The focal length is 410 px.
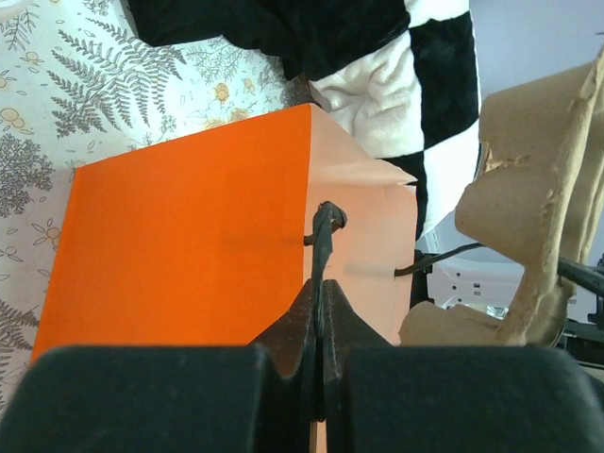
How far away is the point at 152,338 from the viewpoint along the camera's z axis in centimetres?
24.9

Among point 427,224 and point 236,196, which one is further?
point 427,224

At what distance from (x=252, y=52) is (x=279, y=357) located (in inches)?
19.71

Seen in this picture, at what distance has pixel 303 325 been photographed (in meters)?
0.097

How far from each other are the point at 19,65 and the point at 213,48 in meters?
0.198

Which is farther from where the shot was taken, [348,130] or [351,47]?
[348,130]

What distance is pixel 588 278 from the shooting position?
0.490ft

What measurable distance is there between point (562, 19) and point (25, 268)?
2.427 feet

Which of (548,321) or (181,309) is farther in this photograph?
(181,309)

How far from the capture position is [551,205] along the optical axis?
0.124 metres

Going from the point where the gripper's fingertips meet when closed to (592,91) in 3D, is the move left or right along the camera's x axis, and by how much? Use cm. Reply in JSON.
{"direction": "right", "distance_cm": 8.3}

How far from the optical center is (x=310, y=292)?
0.125 metres

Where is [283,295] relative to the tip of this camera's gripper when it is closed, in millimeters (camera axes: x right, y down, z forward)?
(-17, 13, 49)

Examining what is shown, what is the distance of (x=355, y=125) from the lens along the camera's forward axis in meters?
0.505

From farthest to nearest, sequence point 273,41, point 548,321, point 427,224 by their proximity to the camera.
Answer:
point 427,224 → point 273,41 → point 548,321

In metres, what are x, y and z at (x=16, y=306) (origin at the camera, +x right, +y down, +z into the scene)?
(-0.222, 0.062, 0.329)

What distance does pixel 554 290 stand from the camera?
0.148m

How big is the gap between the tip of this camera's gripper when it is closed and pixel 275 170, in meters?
0.090

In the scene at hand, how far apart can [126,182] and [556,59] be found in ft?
2.125

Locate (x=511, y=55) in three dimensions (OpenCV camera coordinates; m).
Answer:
(0.344, -0.280, 0.640)

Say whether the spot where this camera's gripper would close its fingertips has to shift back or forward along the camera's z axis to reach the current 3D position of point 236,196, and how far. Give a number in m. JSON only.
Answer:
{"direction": "forward", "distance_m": 0.085}

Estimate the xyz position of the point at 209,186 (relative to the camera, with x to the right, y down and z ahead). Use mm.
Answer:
(-55, -24, 249)

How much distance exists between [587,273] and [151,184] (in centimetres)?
26.0

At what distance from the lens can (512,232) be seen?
0.139m

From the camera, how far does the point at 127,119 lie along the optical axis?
1.298ft

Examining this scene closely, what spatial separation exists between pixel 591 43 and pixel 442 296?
44.0 cm

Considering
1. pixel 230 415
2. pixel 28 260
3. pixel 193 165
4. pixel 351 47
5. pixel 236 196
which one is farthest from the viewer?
pixel 351 47
